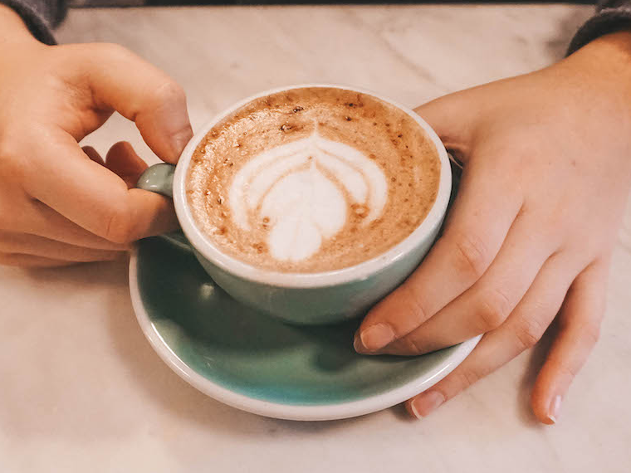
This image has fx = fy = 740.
I'm curious how wide the coffee cup is. I need it in centimeters.
Answer:
Around 9.3 cm
Estimate the real-world distance between the teal mug at (301,288) and the teal saucer at (266,348). I need it in centimeters.
Answer:
Around 4.4 cm
how far away is the teal mug from the camera in this shot
I need it in centimeters.
Answer:
Around 25.6 cm
What would you say the width of the teal mug is, in centimeters?
Answer:
Around 10.5 cm
How far is the coffee cup from me, looking through this camera, in centimeters?
Answer:
Around 30.9 cm
